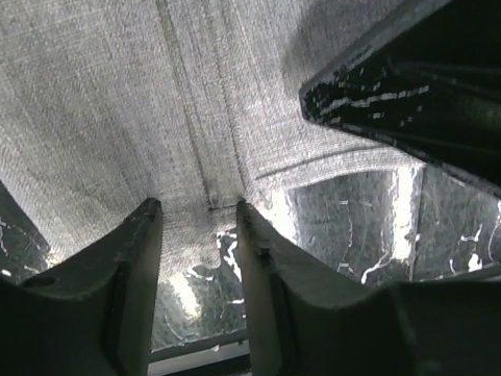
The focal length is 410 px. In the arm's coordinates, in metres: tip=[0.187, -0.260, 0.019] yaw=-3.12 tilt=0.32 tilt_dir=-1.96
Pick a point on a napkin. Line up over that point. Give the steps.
Napkin: at (184, 61)
Where the gripper would land: (199, 201)
Offset right in the image ≈ -0.005 m
Offset up in the image ≈ 0.056 m
Image right, in the arm's axes = (cos(yaw), sin(yaw)) = (cos(-3.12), sin(-3.12)) = (-1.000, -0.022)
Image up, in the arm's axes = (-sin(yaw), cos(yaw)) = (0.022, -1.000)
Move = offset right × image right + offset up × image up = -0.005 × (-1.000, -0.022) + 0.056 × (0.022, -1.000) = (0.006, -0.056) m
New position = tip + move = (0.187, -0.260) + (0.006, -0.056) = (0.193, -0.316) m
Distance to move = √(0.006² + (-0.056)²) = 0.056 m
Lined up already (within 0.02 m)? 0.056 ≥ 0.02, so no
